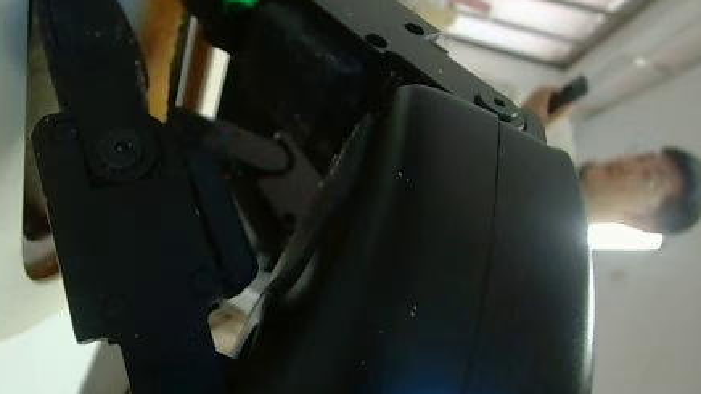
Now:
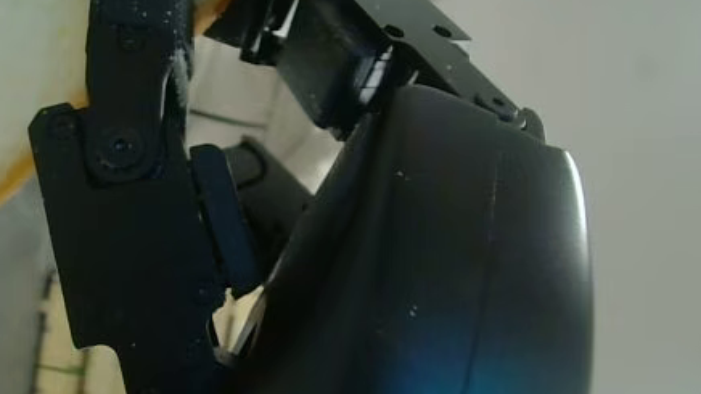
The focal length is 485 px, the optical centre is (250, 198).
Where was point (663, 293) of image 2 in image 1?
out of view
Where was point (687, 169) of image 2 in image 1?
out of view
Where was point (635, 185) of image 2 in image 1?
out of view
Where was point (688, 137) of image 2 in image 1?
out of view
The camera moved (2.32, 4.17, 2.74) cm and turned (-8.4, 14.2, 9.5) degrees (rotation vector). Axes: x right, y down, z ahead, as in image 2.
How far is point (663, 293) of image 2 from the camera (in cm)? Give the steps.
In image 1: out of view, so can't triangulate
Estimated depth ≈ 181.7 cm
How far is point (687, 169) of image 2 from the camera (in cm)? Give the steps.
In image 1: out of view, so can't triangulate
Estimated depth ≈ 179.4 cm
